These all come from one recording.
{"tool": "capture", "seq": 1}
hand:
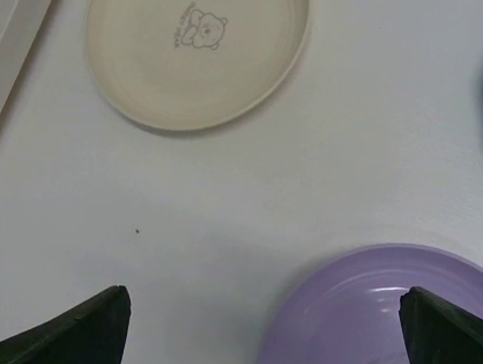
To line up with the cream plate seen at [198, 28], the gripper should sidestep left.
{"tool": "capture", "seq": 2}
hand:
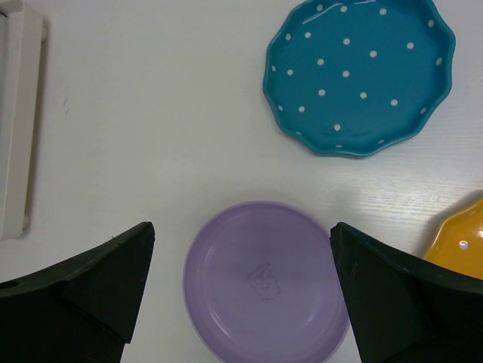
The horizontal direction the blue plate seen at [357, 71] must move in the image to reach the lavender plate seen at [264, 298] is left.
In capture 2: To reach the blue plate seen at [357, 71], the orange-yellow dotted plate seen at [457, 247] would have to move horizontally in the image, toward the left.
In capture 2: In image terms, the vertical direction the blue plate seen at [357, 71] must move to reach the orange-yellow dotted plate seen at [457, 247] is down.
